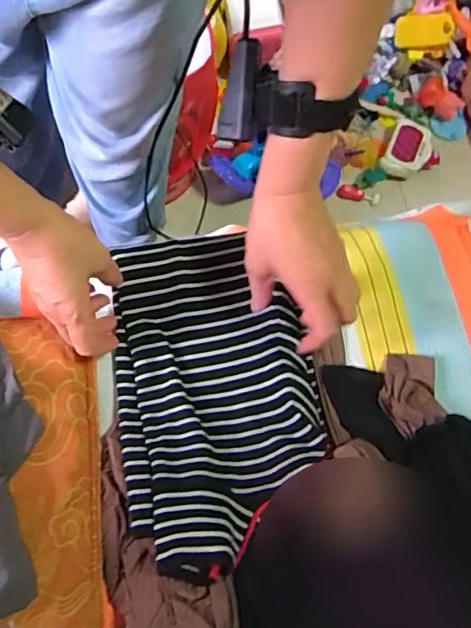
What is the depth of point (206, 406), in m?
0.471
